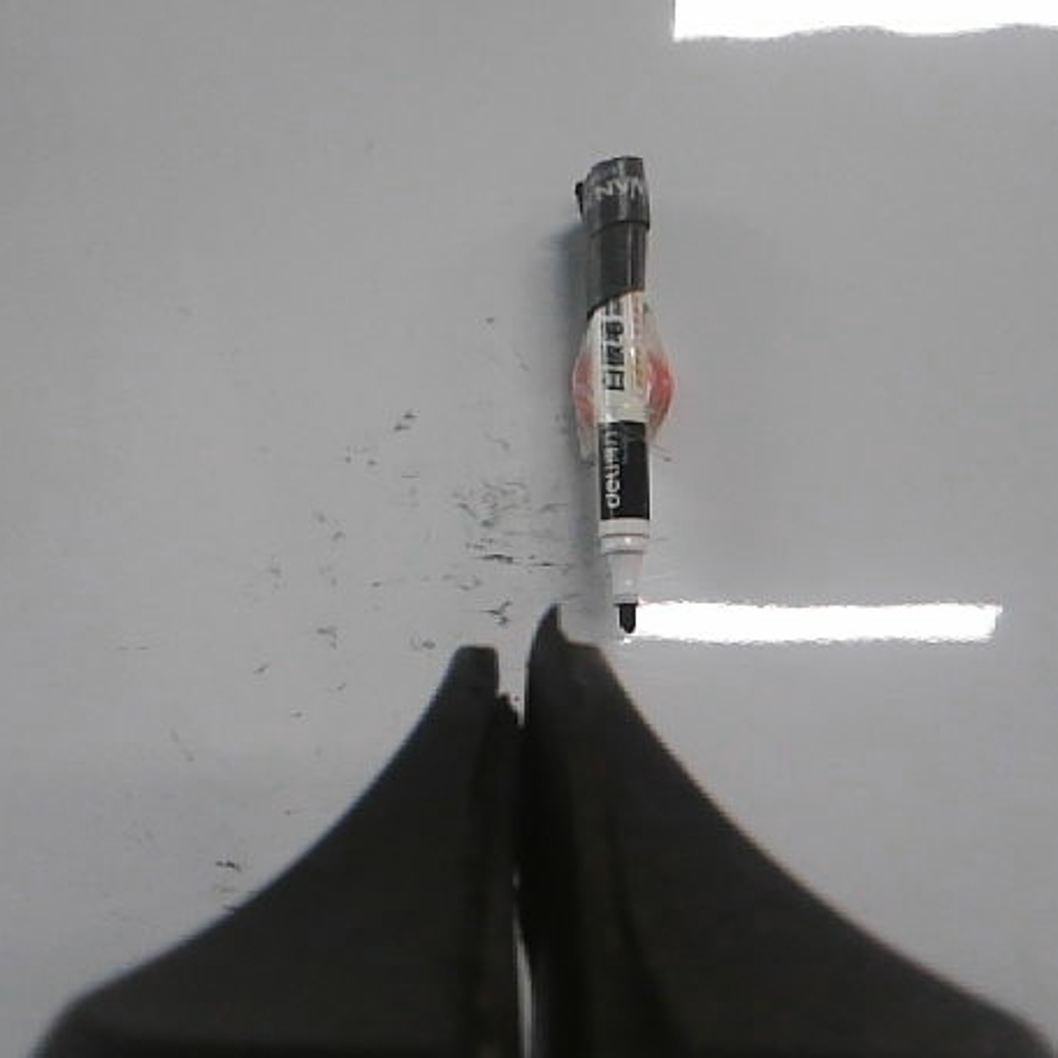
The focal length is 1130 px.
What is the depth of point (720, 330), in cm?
34.9
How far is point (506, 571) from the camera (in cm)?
33.6
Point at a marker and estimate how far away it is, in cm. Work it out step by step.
Position in the image: (620, 374)
Endpoints: (622, 158), (622, 629)
Size in the image = 629 - 158 = 471 px
Real size: about 13.5 cm
Distance = focal length * real size / size in the image = 1130 * 13.5 / 471 = 32.4 cm
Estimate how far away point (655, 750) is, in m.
0.098
